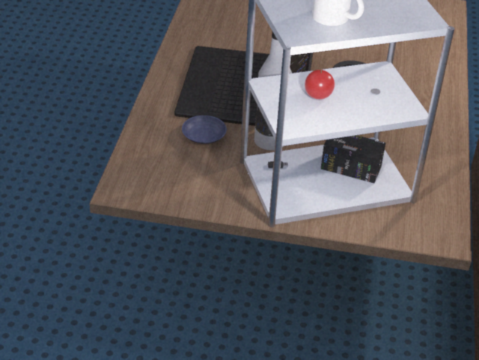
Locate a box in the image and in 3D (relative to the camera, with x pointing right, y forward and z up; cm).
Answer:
(353, 157), at (25.1, 207.4, 5.0)

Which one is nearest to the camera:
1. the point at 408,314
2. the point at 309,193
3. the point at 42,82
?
the point at 309,193

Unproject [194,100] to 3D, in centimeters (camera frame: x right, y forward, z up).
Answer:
(-11.1, 231.6, 19.6)

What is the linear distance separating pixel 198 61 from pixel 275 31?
0.695m

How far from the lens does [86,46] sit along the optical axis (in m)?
3.626

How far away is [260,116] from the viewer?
2150 millimetres

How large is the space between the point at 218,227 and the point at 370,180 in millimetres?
359

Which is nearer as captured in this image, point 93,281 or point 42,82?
point 93,281

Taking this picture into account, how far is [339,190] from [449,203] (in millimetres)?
245

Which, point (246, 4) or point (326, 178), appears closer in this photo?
point (326, 178)

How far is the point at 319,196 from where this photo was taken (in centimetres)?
205.7

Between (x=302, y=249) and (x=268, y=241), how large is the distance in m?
0.107

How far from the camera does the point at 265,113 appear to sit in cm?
192.3

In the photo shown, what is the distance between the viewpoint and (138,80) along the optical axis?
3.464 m

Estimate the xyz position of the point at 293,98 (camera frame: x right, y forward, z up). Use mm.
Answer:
(113, 1966, 169)

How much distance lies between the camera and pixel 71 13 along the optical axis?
380.6cm

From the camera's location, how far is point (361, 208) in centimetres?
204.9

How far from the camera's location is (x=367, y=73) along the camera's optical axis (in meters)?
2.051
